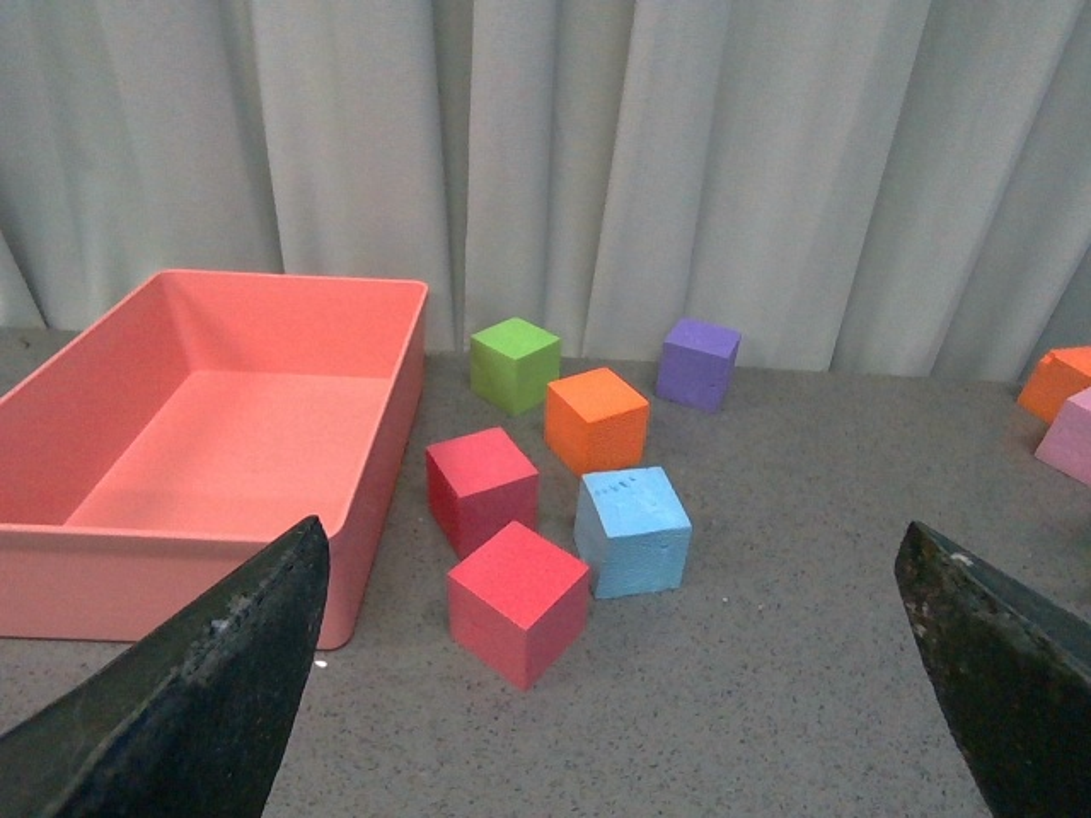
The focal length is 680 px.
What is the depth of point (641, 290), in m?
0.68
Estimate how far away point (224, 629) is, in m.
0.07
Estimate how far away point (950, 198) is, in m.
0.63
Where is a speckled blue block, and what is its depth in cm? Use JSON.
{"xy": [634, 529], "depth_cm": 42.3}
